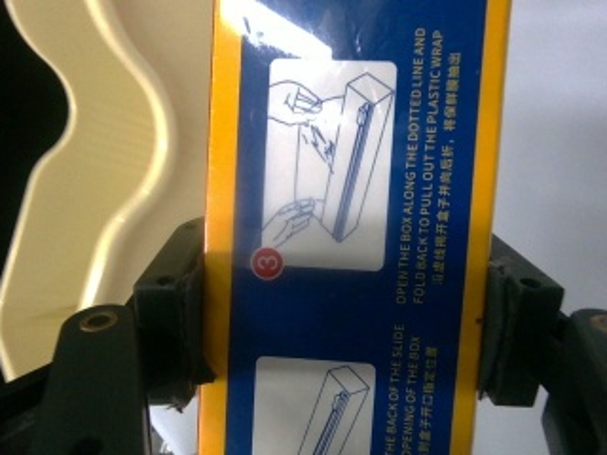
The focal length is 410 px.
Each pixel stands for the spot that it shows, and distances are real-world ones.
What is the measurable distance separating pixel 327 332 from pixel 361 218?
0.066 feet

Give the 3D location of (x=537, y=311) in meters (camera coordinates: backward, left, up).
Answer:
(-0.064, -0.036, -0.013)

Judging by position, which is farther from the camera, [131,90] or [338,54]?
[131,90]

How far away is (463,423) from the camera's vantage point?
0.237ft

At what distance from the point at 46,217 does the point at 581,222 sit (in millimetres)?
375

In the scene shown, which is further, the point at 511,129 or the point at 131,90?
the point at 131,90

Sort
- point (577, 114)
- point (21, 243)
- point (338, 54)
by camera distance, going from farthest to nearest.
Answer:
point (21, 243), point (577, 114), point (338, 54)

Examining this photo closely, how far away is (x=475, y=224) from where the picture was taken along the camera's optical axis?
6.9 cm

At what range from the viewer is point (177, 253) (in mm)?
73

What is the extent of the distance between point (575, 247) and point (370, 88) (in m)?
0.191

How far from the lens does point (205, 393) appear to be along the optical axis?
2.81 inches

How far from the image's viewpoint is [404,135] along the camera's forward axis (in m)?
0.067

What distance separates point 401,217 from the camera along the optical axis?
6.8 centimetres

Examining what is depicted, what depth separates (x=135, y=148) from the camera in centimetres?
36.5

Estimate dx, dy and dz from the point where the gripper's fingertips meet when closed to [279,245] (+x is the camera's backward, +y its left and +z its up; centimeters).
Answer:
(4.3, 0.8, 0.3)

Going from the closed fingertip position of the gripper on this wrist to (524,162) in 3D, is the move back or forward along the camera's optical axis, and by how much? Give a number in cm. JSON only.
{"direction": "forward", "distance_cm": 11.8}

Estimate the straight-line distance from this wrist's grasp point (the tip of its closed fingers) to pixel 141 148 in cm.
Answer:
30.7

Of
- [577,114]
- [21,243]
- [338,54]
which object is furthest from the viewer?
[21,243]

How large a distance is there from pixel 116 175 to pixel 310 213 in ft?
1.115

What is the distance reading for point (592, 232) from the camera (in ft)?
0.674

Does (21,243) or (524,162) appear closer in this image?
(524,162)

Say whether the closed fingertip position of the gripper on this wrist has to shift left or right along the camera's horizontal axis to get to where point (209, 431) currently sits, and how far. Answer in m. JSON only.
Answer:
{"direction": "left", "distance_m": 0.021}

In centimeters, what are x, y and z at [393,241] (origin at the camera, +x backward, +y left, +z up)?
(-6.9, -1.5, -0.2)

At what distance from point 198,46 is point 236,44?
332 millimetres

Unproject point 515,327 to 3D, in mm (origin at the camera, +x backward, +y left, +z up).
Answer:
(-65, -33, -15)

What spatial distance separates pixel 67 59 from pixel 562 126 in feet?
1.142

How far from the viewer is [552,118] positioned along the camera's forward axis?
8.82 inches
